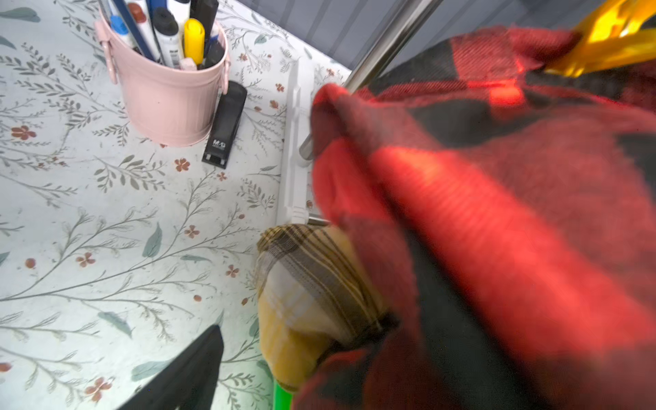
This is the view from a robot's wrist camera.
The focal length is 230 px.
The estimated depth of pixel <175, 346> from the camera is 22.4 cm.
The vector from pixel <229, 318> to pixel <175, 346> has a length of 5.2 cm.
By my estimate, pixel <121, 369> is 20.1 cm from the camera.
Of pixel <250, 382> and pixel <351, 14>, the camera is farther from pixel <351, 14>.
